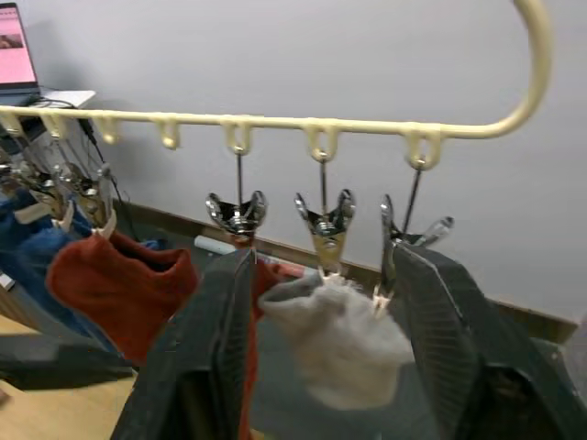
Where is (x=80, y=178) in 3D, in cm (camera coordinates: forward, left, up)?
(23.4, 14.2, 2.6)

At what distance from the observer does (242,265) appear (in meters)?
0.087

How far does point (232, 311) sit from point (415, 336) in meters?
0.046

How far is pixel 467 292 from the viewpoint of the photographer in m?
0.071

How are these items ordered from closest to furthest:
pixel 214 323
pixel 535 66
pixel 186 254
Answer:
pixel 214 323, pixel 535 66, pixel 186 254

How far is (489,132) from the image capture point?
17.2 centimetres

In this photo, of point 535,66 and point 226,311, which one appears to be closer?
point 226,311

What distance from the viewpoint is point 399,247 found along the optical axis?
10.0cm

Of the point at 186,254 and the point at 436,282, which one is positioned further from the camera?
the point at 186,254

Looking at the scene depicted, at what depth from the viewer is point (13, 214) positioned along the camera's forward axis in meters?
0.249

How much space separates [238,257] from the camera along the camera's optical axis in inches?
3.64

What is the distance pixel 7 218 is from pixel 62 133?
7.4 cm

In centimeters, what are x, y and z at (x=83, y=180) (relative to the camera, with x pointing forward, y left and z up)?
(23.6, 14.1, 2.5)

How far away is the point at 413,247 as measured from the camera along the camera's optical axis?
0.095 m

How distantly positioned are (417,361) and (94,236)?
20.6 centimetres

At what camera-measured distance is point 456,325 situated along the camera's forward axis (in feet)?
0.216

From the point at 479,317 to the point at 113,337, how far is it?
259 mm

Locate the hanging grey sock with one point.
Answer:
(336, 338)
